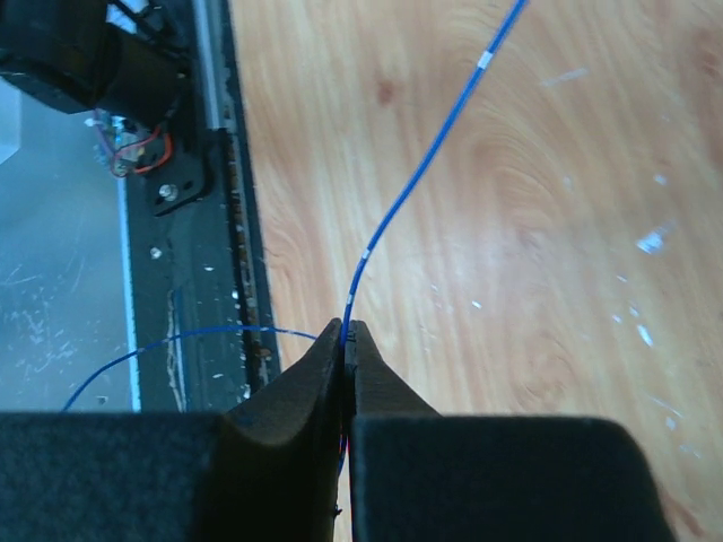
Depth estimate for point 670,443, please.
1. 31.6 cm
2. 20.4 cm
2
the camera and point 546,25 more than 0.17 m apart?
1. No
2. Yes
2
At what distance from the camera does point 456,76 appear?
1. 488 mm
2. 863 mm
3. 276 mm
3
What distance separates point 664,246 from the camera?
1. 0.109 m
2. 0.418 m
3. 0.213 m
3
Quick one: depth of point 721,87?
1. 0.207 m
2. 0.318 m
1
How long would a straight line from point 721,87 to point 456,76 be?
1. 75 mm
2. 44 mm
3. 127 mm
3
